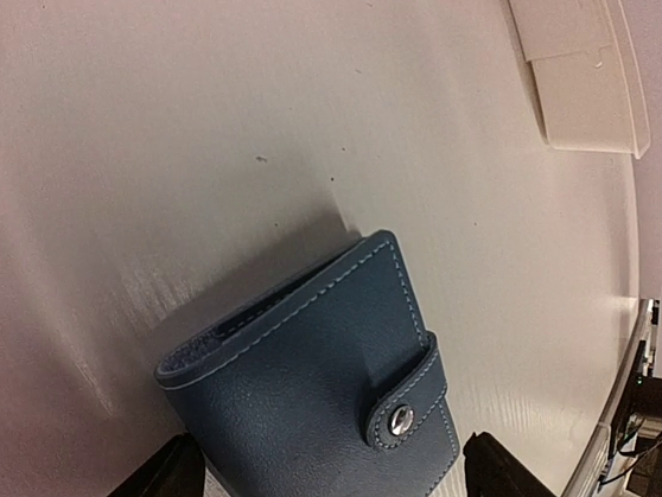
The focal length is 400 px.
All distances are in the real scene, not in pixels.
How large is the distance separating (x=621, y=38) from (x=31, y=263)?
35.6cm

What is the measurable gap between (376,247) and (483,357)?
0.114m

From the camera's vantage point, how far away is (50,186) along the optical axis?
7.5 cm

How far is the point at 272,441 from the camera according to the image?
88 millimetres

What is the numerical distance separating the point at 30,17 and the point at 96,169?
1.70 inches

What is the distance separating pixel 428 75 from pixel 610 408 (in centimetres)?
51.2

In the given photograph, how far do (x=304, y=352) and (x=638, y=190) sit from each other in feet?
2.113

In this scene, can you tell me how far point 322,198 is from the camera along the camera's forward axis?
12.2 centimetres

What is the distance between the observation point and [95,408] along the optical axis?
0.081m

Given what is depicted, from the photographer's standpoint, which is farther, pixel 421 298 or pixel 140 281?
pixel 421 298

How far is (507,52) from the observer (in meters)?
0.203

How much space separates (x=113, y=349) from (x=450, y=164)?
5.58 inches

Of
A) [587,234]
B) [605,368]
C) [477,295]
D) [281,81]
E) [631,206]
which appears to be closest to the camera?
[281,81]

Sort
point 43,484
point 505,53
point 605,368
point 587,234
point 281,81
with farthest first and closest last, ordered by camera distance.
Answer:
1. point 605,368
2. point 587,234
3. point 505,53
4. point 281,81
5. point 43,484

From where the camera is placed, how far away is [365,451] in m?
0.106

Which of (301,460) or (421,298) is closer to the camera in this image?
(301,460)

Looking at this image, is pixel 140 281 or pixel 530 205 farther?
pixel 530 205

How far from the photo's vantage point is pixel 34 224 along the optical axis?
73 millimetres

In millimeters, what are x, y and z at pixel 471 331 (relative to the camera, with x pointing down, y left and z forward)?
(38, -65, 178)

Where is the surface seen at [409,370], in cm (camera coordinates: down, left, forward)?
(3.7, -2.4, 11.6)

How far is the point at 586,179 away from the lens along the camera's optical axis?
29.8cm

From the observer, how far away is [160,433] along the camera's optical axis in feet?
0.300

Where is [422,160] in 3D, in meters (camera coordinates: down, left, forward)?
(-0.034, -0.036, 0.152)
